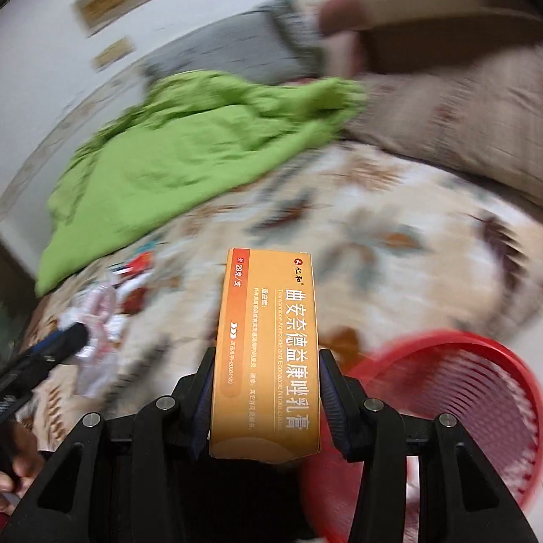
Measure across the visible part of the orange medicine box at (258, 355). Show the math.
Actual span ≈ 4.4 cm
Opposite edges: (215, 353), (318, 359)
Span in pixels = √((318 − 215)² + (359 − 353)²) = 103 px
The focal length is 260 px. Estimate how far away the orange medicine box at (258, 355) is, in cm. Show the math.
Distance = focal length × actual span / span in pixels = 260 × 4.4 / 103 = 11.1 cm
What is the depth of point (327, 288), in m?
0.282
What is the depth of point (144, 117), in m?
0.746
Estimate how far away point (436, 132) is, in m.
0.329
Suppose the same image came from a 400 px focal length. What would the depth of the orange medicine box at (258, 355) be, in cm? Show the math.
Distance = focal length × actual span / span in pixels = 400 × 4.4 / 103 = 17.1 cm
